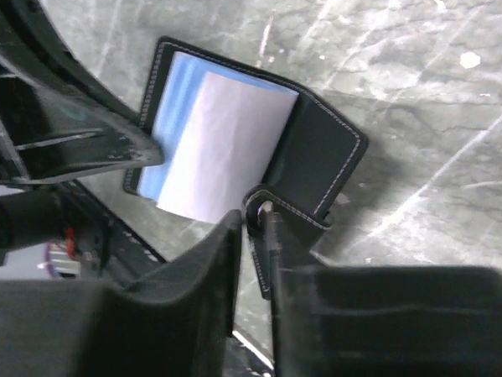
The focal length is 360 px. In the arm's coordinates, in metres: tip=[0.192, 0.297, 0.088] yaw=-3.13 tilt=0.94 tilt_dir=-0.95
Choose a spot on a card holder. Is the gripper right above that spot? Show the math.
Card holder: at (323, 143)
Where the gripper would land: (331, 195)
Offset right in the image ~ -0.009 m
Offset up in the image ~ 0.027 m
Image right, in the arm's axes = (cos(yaw), sin(yaw)) = (cos(-3.13), sin(-3.13)) = (-1.000, -0.012)
Image up, in the arm's axes = (-sin(yaw), cos(yaw)) = (0.012, -1.000)
Move = offset right * image right + offset up * image up = -0.009 * (-1.000, -0.012) + 0.027 * (0.012, -1.000) = (0.009, -0.027) m
Goal = tip + move = (0.192, 0.297) + (0.009, -0.027) = (0.201, 0.270) m
Length of the move = sqrt(0.009**2 + (-0.027)**2) = 0.028 m
Lined up (within 0.02 m)? 0.028 >= 0.02, so no
